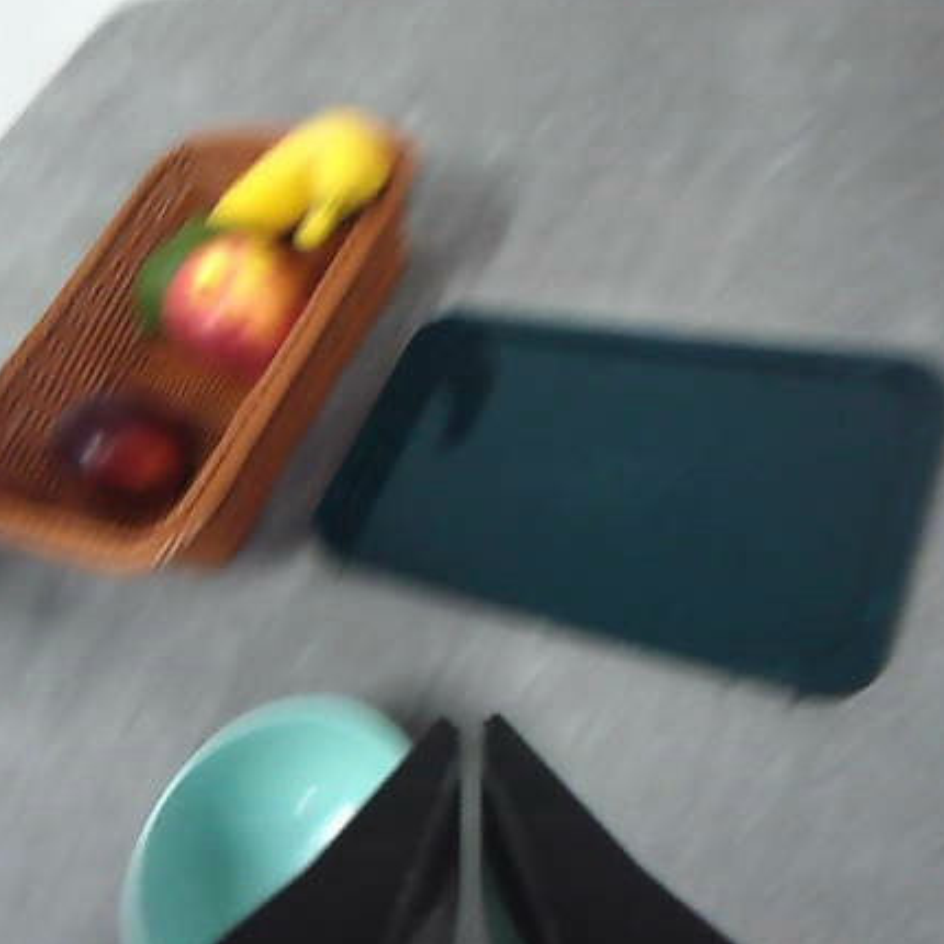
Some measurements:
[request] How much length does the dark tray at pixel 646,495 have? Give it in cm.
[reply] ~26.8 cm
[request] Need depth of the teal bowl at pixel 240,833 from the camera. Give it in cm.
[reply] ~39.2 cm
